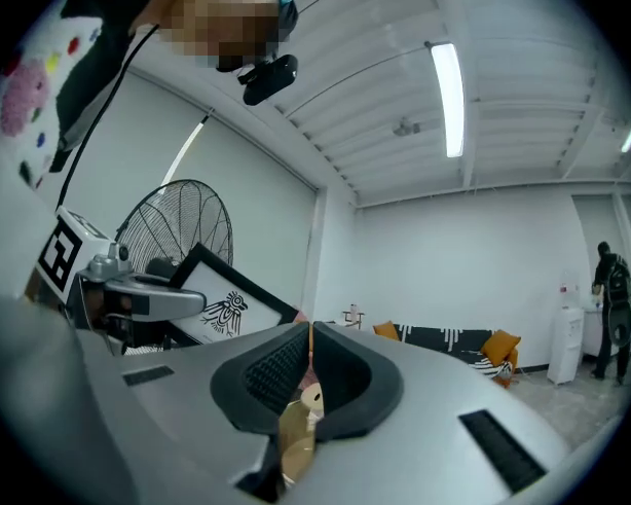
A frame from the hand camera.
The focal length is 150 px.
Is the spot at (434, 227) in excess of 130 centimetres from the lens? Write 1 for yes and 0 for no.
1
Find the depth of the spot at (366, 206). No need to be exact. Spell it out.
Two hundred seventy-six centimetres.
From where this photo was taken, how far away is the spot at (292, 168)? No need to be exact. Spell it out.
One hundred ninety-five centimetres.
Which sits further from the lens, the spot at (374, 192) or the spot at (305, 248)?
The spot at (374, 192).
